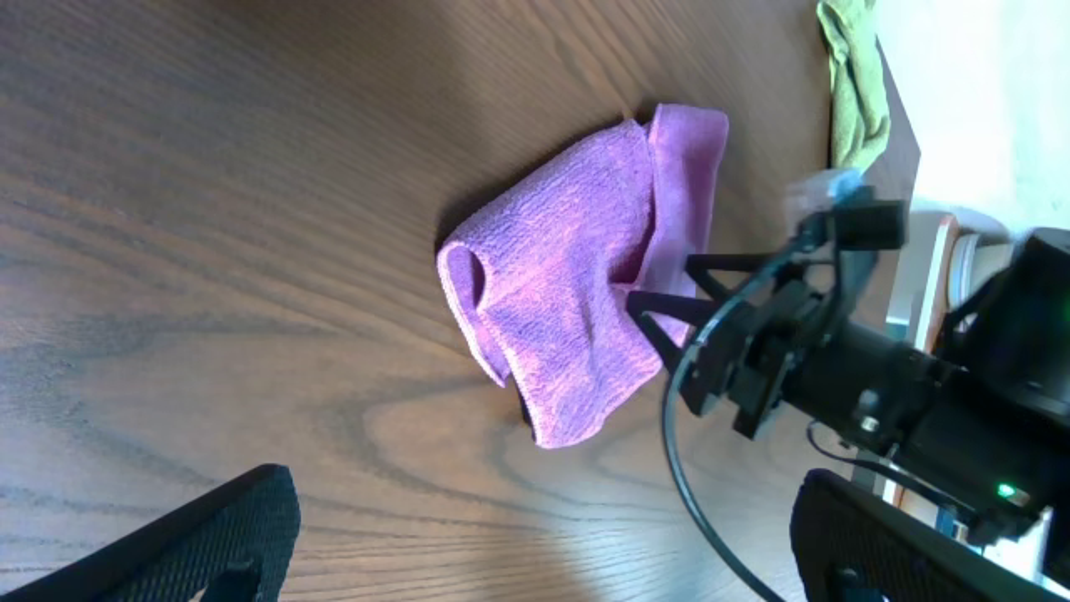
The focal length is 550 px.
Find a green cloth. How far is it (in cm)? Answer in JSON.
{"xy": [853, 127], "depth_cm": 60.9}
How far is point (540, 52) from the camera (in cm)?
30.5
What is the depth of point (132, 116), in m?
0.18
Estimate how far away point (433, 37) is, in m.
0.26
